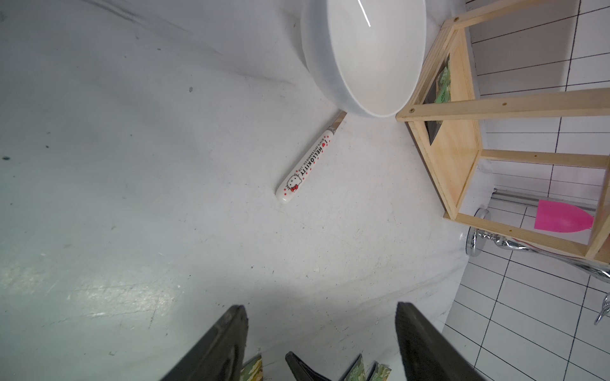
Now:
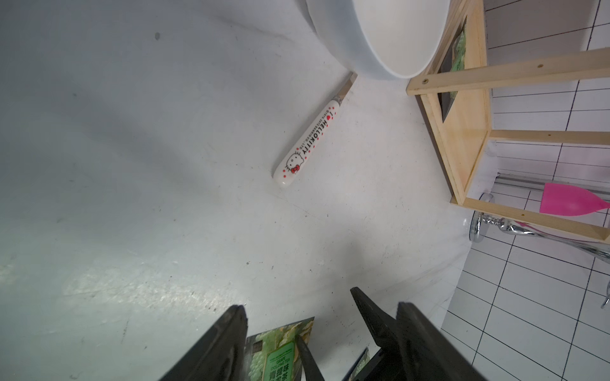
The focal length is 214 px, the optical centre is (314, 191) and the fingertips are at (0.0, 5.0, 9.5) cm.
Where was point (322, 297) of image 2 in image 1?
[317, 302]
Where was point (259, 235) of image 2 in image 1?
[262, 243]
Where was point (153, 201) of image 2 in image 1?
[179, 213]
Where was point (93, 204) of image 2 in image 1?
[136, 216]
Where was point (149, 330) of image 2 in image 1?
[170, 319]
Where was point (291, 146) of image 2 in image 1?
[291, 169]
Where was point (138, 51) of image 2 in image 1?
[176, 101]
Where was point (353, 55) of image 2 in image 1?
[340, 101]
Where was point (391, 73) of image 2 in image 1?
[370, 115]
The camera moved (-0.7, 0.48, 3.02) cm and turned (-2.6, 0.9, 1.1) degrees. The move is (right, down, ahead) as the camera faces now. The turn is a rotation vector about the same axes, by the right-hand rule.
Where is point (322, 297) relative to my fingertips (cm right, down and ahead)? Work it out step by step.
Match in image 1: (317, 302)
Lens distortion: small
Corrected for the turn = (317, 302) rotated by (2.6, -0.9, -1.1) degrees = (316, 290)
Disparity in y = 290 − 297 = -7 px, too small to triangulate
Depth by eye ≈ 23.8 cm
Right of the camera ≈ 0.9 cm
Down from the camera ≈ 11.1 cm
Offset = (right, down, depth) − fingertips = (0.9, 11.1, 23.8) − (0.0, 5.0, 9.5) = (0.9, 6.1, 14.3) cm
Between the fingers? no
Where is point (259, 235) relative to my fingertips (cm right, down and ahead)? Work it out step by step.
Match in image 1: (262, 243)
Lens distortion: small
Corrected for the turn = (262, 243) rotated by (2.6, -0.9, -1.1) degrees = (260, 234)
Disparity in x = 260 − 259 = 1 px, too small to triangulate
Depth by eye ≈ 16.8 cm
Right of the camera ≈ -4.3 cm
Down from the camera ≈ 3.3 cm
Offset = (right, down, depth) − fingertips = (-4.3, 3.3, 16.8) − (0.0, 5.0, 9.5) = (-4.3, -1.7, 7.3) cm
Between the fingers? no
